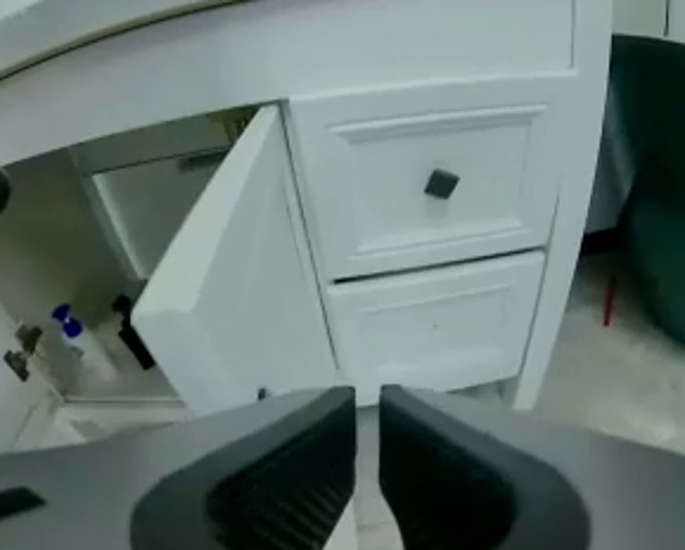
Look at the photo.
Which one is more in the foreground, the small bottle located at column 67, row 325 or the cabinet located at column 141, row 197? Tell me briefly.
It looks like the small bottle is nearer.
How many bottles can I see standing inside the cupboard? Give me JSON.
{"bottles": 2}
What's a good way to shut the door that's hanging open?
Push its free edge gently leftward.
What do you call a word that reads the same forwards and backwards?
A palindrome
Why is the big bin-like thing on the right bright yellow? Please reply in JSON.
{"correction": "The big bin-like thing on the right is dark green, not yellow."}
